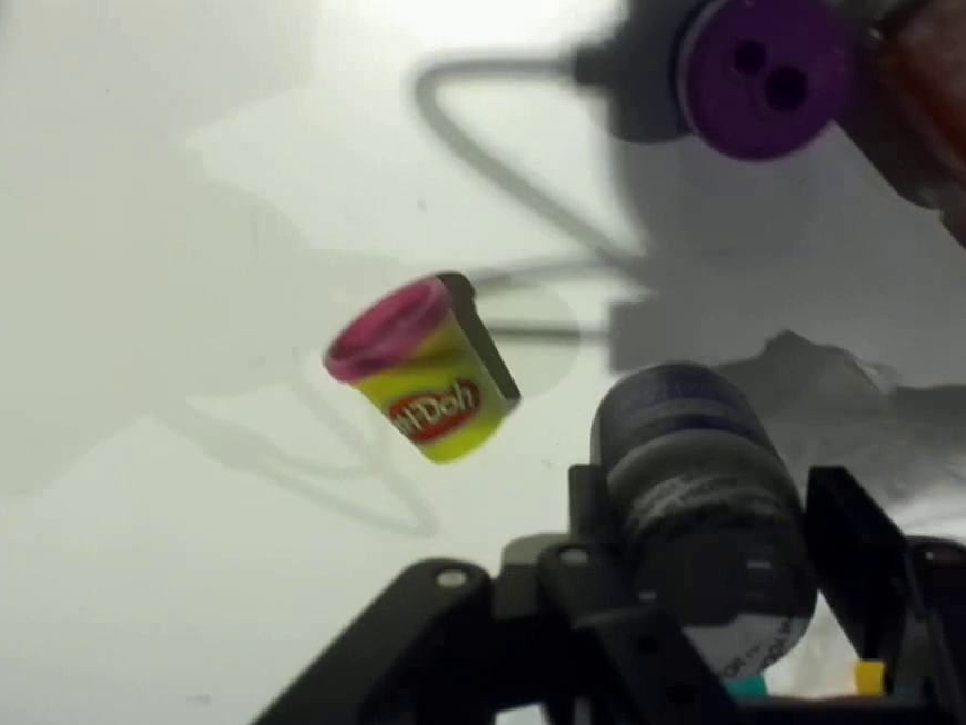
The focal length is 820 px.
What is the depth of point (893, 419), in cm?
28.5
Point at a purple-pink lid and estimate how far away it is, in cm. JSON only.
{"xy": [378, 340], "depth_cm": 27.5}
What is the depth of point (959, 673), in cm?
9.2
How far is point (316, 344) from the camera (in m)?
0.32
